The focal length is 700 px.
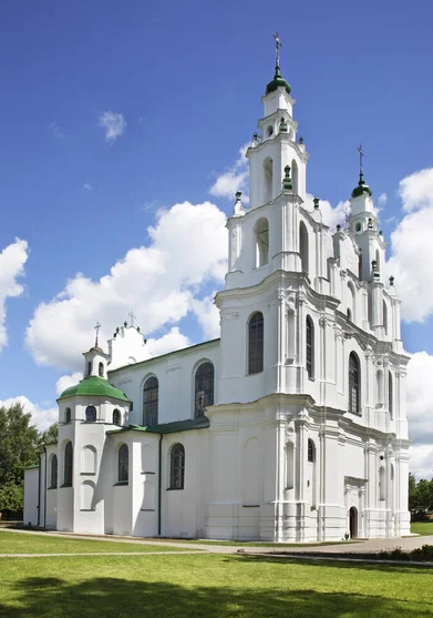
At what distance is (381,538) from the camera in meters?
44.3

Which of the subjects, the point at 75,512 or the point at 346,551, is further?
the point at 75,512

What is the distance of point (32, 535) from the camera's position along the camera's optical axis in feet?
119

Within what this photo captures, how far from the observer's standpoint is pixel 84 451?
144ft

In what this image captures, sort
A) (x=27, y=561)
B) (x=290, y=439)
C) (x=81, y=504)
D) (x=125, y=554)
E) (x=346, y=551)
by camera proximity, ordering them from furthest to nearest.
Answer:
(x=81, y=504) > (x=290, y=439) > (x=346, y=551) > (x=125, y=554) > (x=27, y=561)

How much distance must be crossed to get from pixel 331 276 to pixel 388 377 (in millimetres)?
10822

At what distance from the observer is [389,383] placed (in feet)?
169

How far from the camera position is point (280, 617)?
36.3 feet

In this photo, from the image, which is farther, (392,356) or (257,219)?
(392,356)

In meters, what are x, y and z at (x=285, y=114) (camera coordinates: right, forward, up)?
(4.33, 44.13, 12.23)

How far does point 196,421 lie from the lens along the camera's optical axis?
145 ft

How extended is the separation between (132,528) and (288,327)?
14868 mm

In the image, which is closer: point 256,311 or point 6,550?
point 6,550

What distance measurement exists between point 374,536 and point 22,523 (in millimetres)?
29280

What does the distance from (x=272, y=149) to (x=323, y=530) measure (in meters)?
22.6

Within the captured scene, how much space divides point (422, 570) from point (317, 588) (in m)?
5.74

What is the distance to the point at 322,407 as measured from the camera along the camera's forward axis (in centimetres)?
3938

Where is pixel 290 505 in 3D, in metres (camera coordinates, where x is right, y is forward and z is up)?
(3.76, 35.50, -9.94)

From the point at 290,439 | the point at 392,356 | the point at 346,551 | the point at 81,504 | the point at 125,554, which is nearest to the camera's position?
the point at 125,554

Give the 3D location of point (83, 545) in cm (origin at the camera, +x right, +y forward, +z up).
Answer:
(-529, 2793, -939)

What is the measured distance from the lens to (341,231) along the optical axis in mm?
48339

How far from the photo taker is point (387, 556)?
22844mm

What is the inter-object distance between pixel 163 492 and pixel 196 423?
457cm
